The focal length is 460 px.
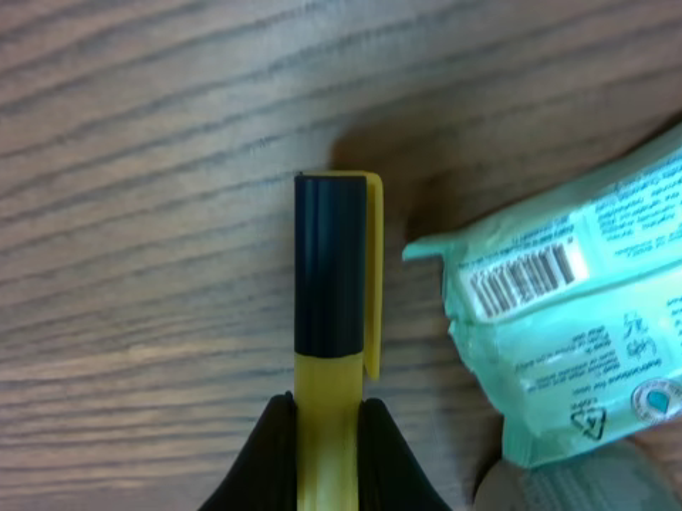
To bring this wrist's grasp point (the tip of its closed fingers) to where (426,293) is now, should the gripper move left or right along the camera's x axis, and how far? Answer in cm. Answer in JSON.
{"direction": "right", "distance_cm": 2.7}

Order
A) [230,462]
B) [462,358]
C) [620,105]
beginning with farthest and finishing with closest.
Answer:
[230,462]
[462,358]
[620,105]

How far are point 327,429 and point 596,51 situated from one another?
0.373 ft

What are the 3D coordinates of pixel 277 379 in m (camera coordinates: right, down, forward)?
(-0.021, 0.041, 0.152)

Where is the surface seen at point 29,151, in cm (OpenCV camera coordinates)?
(-9.1, -3.1, 13.2)

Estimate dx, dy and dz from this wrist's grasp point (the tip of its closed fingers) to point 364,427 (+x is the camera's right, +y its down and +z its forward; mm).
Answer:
(5, -5, -16)

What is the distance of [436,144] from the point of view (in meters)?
0.13

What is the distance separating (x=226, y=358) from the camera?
0.493ft

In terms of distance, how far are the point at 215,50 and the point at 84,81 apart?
1.51 inches

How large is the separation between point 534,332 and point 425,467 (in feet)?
0.23

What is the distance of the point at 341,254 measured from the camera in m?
0.08

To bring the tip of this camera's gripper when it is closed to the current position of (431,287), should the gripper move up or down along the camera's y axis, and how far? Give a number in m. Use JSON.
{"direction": "up", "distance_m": 0.025}

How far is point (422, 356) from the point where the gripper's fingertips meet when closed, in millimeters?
59

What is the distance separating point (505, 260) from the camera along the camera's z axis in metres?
0.12

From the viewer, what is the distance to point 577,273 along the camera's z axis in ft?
0.38

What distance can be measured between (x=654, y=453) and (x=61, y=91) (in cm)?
21.8

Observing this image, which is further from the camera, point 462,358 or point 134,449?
point 134,449

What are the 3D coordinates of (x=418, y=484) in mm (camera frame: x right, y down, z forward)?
(10, 30, 61)

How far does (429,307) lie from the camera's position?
142 millimetres

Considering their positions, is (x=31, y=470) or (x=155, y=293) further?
(x=31, y=470)

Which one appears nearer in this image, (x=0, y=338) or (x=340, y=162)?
(x=340, y=162)

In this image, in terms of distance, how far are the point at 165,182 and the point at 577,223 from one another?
0.11 m

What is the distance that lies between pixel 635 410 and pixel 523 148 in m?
0.08

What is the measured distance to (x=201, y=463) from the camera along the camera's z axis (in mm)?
164

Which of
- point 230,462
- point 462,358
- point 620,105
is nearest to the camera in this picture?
point 620,105

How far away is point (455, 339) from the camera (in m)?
0.14

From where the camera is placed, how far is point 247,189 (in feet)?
0.44
